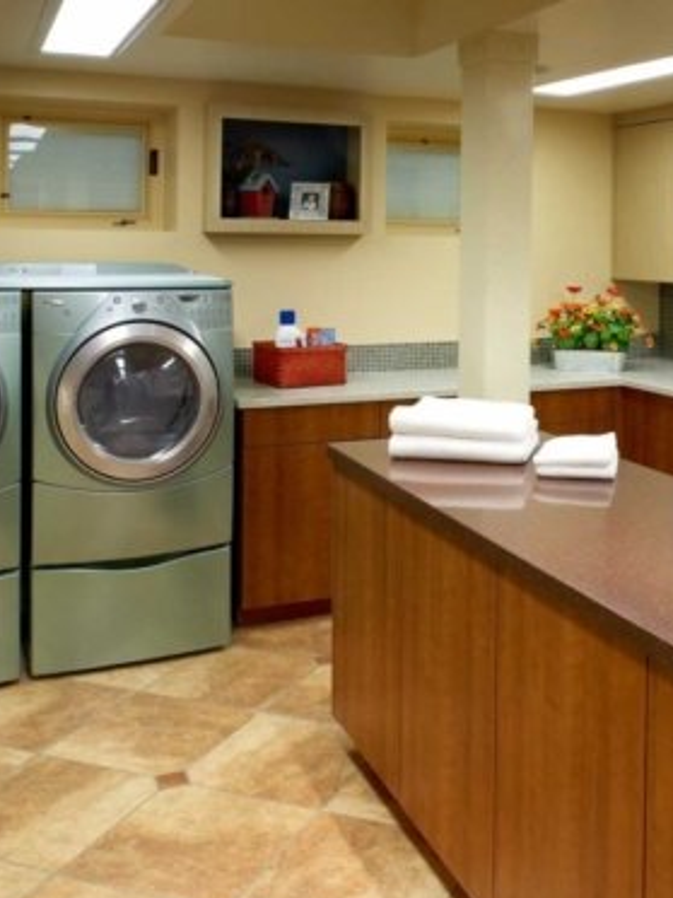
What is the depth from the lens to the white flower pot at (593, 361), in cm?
576.6
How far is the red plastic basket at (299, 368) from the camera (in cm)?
510.9
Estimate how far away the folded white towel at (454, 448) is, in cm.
323.4
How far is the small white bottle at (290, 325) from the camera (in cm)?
514.8
